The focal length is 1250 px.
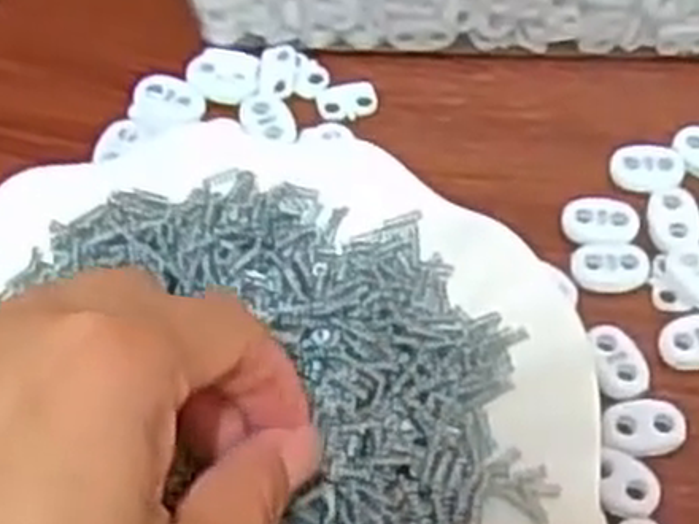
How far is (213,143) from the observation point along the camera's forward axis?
0.373 meters

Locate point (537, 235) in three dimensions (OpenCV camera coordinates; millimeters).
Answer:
(56, -8, 363)

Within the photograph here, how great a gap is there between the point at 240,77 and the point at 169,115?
0.086 feet

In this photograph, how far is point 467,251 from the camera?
340 millimetres

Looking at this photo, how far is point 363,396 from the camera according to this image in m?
0.316

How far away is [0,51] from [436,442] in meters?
0.198

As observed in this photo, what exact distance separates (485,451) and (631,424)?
43 mm

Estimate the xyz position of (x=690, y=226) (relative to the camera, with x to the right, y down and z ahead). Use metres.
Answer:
(0.100, -0.011, 0.361)

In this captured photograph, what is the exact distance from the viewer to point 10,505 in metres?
0.225

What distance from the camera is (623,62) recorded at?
40.9 centimetres

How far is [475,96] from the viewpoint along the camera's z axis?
1.338 feet

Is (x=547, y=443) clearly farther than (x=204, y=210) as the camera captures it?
No

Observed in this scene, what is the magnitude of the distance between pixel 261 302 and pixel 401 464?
0.057 m

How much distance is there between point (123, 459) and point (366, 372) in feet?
0.330

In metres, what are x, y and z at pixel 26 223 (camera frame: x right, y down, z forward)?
(-0.087, -0.010, 0.344)

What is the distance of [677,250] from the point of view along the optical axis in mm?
355

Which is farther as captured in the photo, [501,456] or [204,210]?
[204,210]

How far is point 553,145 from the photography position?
15.44 inches

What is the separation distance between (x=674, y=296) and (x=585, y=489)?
0.250 feet

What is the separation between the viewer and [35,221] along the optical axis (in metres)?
0.345
